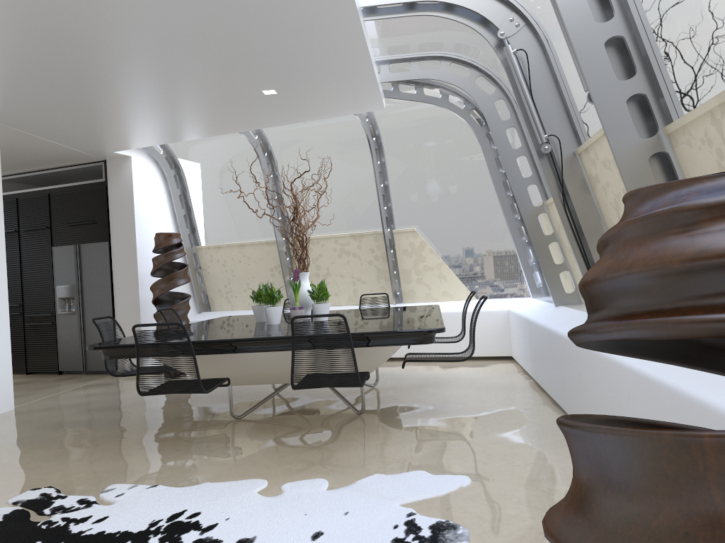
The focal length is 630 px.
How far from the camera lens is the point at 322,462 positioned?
3.84m

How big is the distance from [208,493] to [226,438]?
125cm

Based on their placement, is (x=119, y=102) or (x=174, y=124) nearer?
(x=119, y=102)

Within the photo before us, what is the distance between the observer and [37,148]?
297 inches

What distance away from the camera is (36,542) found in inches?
112

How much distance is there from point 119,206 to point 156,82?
11.2ft

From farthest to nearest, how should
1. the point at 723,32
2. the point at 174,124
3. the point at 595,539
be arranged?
the point at 174,124 → the point at 723,32 → the point at 595,539

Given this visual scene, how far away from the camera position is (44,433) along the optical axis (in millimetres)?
5112

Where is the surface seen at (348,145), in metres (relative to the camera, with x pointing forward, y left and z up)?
(8.19, 0.18, 1.65)

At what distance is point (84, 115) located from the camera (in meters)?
6.28

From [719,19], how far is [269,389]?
5317 millimetres

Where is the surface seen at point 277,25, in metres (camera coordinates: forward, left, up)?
(4.36, 0.59, 1.71)

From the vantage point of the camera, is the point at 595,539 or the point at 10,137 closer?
the point at 595,539

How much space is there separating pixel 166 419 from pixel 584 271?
11.9 feet

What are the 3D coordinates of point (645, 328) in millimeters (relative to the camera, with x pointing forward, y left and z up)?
(763, -344, -69)

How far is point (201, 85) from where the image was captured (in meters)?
5.57

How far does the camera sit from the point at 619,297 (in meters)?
0.84

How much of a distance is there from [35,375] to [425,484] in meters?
7.55

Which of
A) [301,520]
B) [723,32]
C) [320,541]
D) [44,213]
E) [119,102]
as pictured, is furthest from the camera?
[44,213]

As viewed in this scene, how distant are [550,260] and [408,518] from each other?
3.75 m

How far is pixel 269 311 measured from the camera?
538cm

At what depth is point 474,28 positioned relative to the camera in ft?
15.0

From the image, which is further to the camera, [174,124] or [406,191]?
[406,191]
